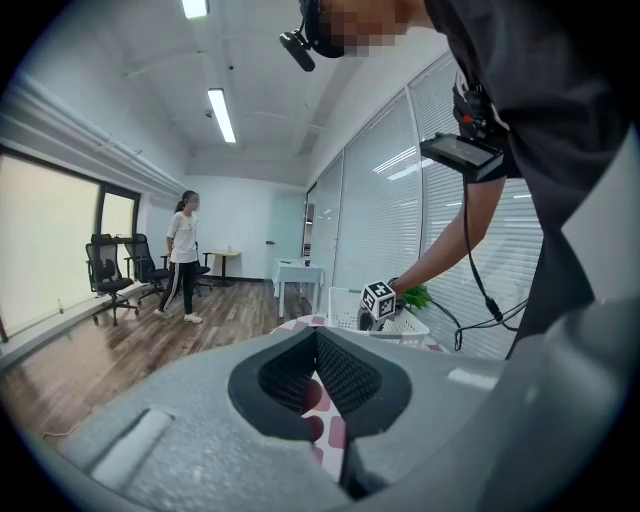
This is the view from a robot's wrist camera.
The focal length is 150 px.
Operator: Estimate the distance from the camera to the spot at (186, 309). Round it. Tell me briefly.
Robot: Somewhere near 154 centimeters.
Operator: Tell me the distance from the viewpoint to the spot at (378, 129). Round it. Tell me briefly.
Robot: It's about 111 centimeters away.
Operator: how far away is the spot at (276, 191) from the spot at (378, 129)
Round it. Tell me briefly.
Robot: It's about 298 centimeters.
Operator: what is distance of the spot at (276, 191) to the camera
Round it. Tell me briefly.
Robot: The camera is 357 centimeters from the spot at (276, 191).
